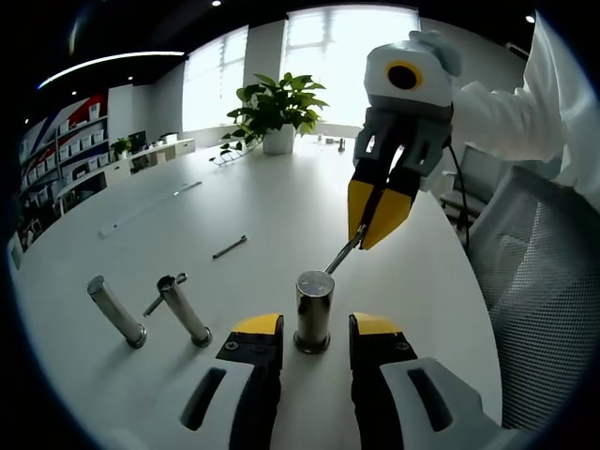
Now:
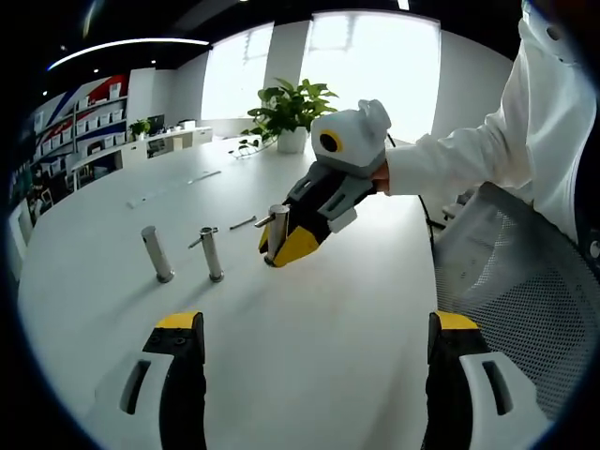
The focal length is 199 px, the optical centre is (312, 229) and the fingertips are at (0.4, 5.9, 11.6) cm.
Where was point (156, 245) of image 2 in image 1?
[110, 303]
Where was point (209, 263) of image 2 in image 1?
[185, 323]
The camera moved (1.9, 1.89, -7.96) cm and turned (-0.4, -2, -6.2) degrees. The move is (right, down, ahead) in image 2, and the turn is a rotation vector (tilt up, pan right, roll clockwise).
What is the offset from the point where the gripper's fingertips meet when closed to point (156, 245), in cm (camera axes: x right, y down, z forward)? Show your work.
Match in image 1: (110, 303)
Lens distortion: too large to triangulate
Depth ≈ 15.9 cm
Right of the camera ≈ -16.2 cm
Down from the camera ≈ 1.7 cm
From the fingertips = (right, down, depth) - fingertips = (-16.2, 1.7, 15.9) - (0.4, 5.9, 11.6) = (-16.6, -4.2, 4.3) cm
Between the fingers? no
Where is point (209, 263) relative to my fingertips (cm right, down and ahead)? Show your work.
Match in image 1: (185, 323)
Lens distortion: too large to triangulate
Depth ≈ 18.6 cm
Right of the camera ≈ -10.8 cm
Down from the camera ≈ 3.6 cm
From the fingertips = (right, down, depth) - fingertips = (-10.8, 3.6, 18.6) - (0.4, 5.9, 11.6) = (-11.2, -2.3, 7.0) cm
Between the fingers? no
